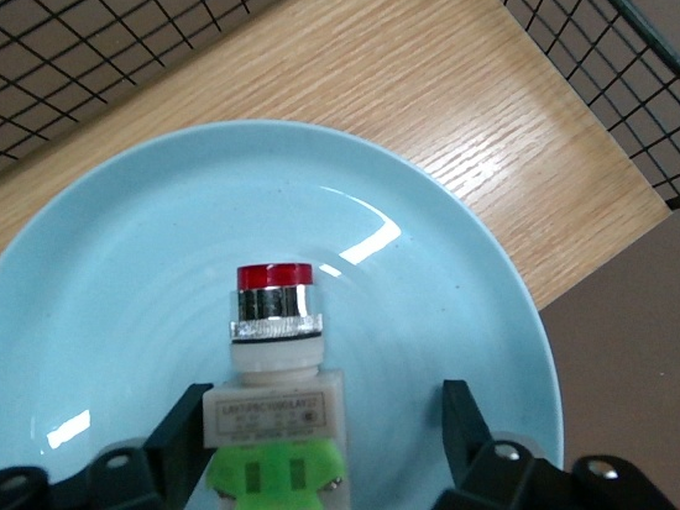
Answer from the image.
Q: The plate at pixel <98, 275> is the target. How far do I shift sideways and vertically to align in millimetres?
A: 79 to the left and 43 up
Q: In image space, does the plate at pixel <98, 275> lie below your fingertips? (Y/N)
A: N
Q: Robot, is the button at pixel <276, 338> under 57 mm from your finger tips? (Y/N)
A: Y
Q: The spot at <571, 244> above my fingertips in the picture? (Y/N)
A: Y
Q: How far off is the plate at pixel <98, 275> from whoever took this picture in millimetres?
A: 163
